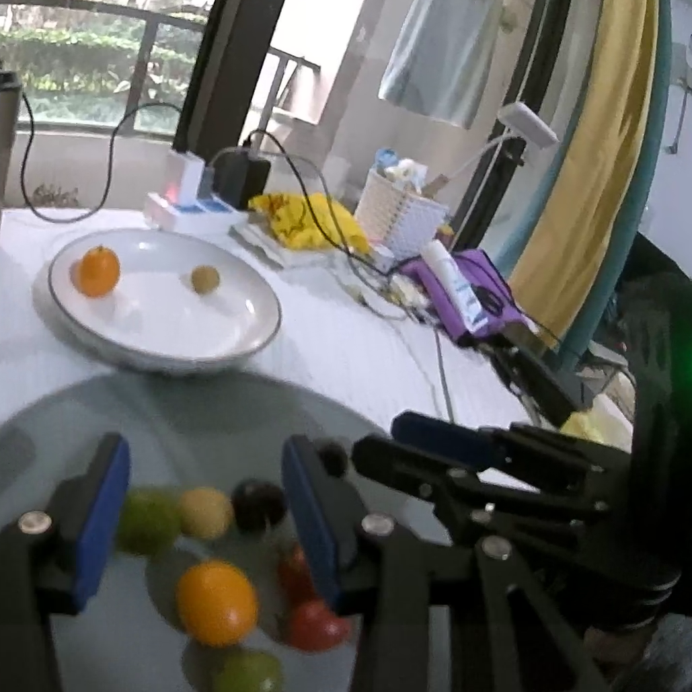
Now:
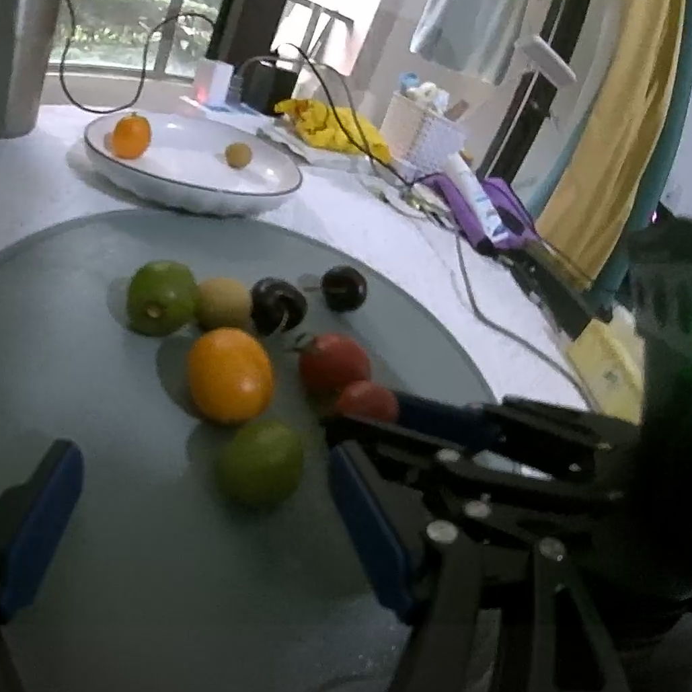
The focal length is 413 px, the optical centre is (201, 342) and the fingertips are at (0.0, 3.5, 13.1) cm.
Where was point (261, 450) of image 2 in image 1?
[248, 675]
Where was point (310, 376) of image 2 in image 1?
[289, 580]
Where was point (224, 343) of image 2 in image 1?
[211, 580]
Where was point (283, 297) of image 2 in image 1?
[265, 499]
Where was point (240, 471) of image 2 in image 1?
out of view
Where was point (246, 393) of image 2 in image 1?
[232, 623]
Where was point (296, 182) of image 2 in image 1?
[275, 323]
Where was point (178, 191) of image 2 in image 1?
[152, 362]
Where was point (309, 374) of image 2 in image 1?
[288, 577]
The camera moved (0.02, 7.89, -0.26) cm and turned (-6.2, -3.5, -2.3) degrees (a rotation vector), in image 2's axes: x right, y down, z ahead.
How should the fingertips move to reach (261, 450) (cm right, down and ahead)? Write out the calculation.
Match in image 1: (248, 675)
Lens distortion: too large to triangulate
Depth by eye: about 12.5 cm
Right of the camera: about 1.9 cm
Down from the camera: about 3.4 cm
From the fingertips = (right, down, depth) - fingertips = (1.9, 3.4, 12.5) - (0.0, 3.5, 13.1) = (1.9, -0.1, -0.6) cm
Between the fingers? yes
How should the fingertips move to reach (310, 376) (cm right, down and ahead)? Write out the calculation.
Match in image 1: (289, 580)
Lens distortion: too large to triangulate
Depth by eye: about 17.0 cm
Right of the camera = (x - centre x) * depth / focal length = (310 - 201) * 17.0 / 413 = 4.5 cm
Down from the camera = (y - centre y) * depth / focal length = (376 - 342) * 17.0 / 413 = 1.4 cm
From the fingertips = (right, down, depth) - fingertips = (4.5, 1.4, 17.0) - (0.0, 3.5, 13.1) = (4.5, -2.1, 3.9) cm
Between the fingers? no
